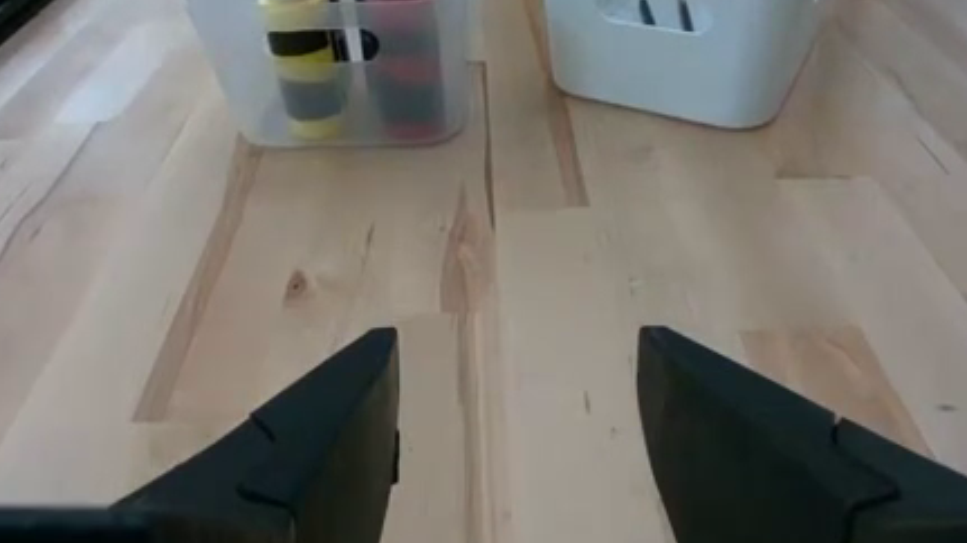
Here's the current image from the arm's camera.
Operator: How far is the bottle box near (337, 41) from where the fingertips are (mm)? Number only.
Robot: 280
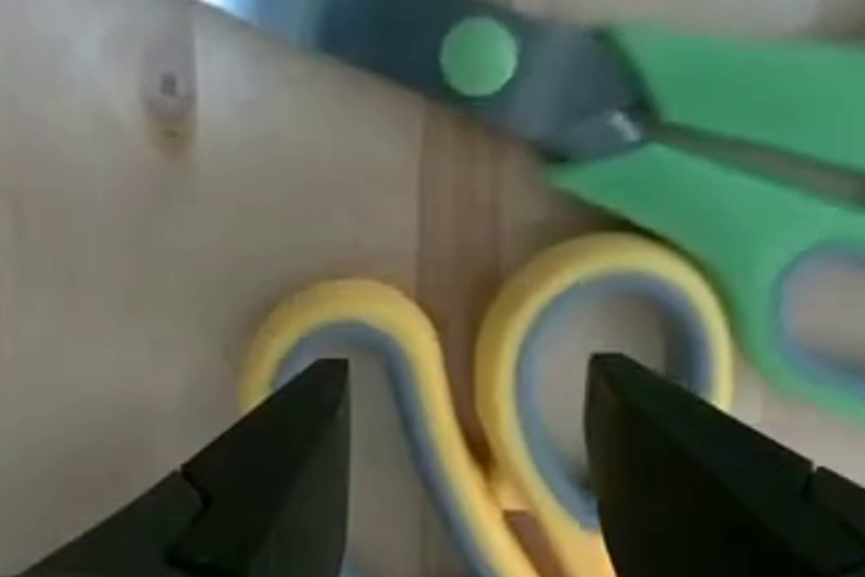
Operator: How far is the green-handled scissors near (728, 128) from where the fingertips are (mm)? Number only.
Robot: 51
